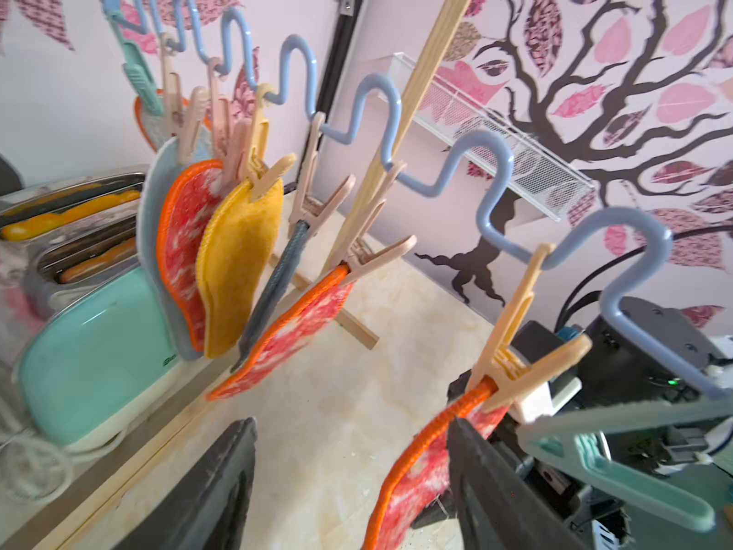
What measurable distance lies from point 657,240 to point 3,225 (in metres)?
0.420

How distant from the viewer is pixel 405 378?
0.554m

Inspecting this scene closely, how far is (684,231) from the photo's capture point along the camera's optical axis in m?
0.597

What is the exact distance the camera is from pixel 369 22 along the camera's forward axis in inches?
25.85

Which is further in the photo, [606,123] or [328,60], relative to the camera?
[328,60]

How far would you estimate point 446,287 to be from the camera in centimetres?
87.0

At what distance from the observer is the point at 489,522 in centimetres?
7.3

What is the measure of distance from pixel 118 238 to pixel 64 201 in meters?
0.067

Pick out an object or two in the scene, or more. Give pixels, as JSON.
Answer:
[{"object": "pale blue hanger", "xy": [493, 190]}]

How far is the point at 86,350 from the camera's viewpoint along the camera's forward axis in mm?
235

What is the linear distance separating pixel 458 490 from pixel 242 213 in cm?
21.3

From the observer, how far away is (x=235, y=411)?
399 mm

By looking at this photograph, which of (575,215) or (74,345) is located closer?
(74,345)

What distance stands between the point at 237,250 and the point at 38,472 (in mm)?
239

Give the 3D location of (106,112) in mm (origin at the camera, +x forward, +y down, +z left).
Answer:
(361, -194, 331)

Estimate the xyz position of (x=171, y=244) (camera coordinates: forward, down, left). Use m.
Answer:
(0.237, -0.023, 0.158)

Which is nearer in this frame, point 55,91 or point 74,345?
point 74,345

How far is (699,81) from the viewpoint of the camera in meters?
0.499
